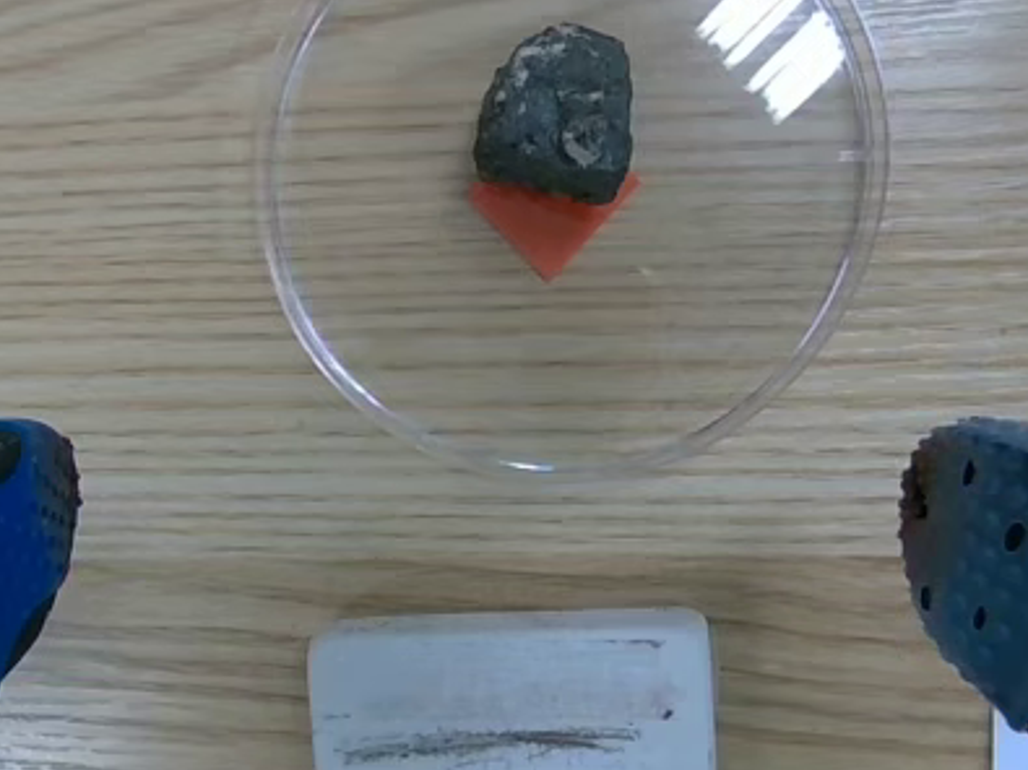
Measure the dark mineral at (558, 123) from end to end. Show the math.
True size: about 2.3 cm
Opposite edges: (544, 191), (579, 28)
Apparent size = sqrt((579 - 544)^2 + (191 - 28)^2) = 167 px
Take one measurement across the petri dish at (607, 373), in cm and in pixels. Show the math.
True size: about 9.6 cm
Opposite edges: (258, 158), (886, 158)
Apparent size = 886 - 258 = 628 px
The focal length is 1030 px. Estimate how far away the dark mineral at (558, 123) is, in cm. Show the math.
Distance = focal length * true size / apparent size = 1030 * 2.3 / 167 = 14.2 cm
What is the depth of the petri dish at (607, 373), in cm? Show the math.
Distance = focal length * true size / apparent size = 1030 * 9.6 / 628 = 15.7 cm
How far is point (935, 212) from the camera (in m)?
0.15
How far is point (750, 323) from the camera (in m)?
0.16
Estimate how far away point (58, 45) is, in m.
0.17
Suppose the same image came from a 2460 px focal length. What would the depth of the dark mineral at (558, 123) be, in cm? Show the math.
Distance = focal length * true size / apparent size = 2460 * 2.3 / 167 = 33.9 cm
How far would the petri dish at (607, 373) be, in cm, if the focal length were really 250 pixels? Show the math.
Distance = focal length * true size / apparent size = 250 * 9.6 / 628 = 3.8 cm
